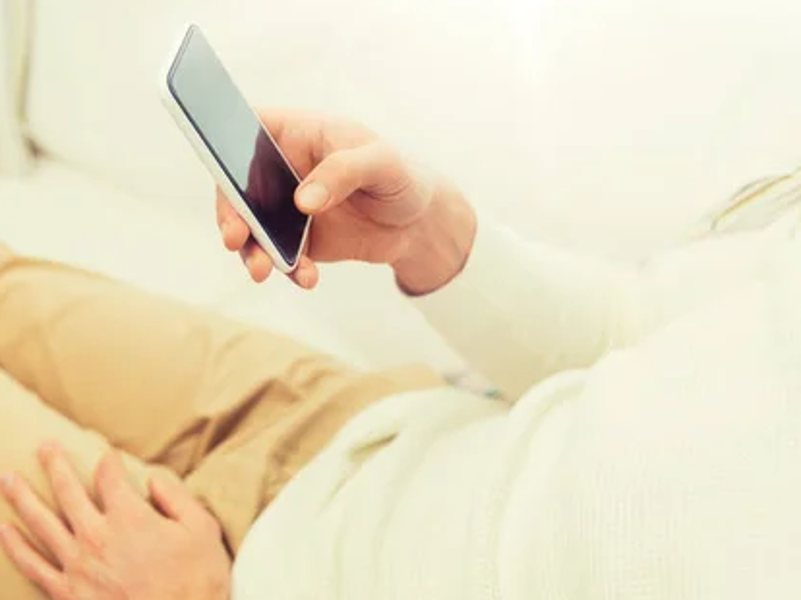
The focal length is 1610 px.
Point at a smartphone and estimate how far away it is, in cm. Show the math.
Location: (237, 148)
Edge pixels: (178, 41), (298, 262)
Size in pixels = √((298 - 178)² + (262 - 41)²) = 251 px
Physical size ≈ 13.0 cm
Distance from the camera = focal length × physical size / size in pixels = 1610 × 13.0 / 251 = 83.4 cm
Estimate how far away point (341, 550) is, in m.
0.867
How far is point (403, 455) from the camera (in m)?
0.899
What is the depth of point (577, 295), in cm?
96.7
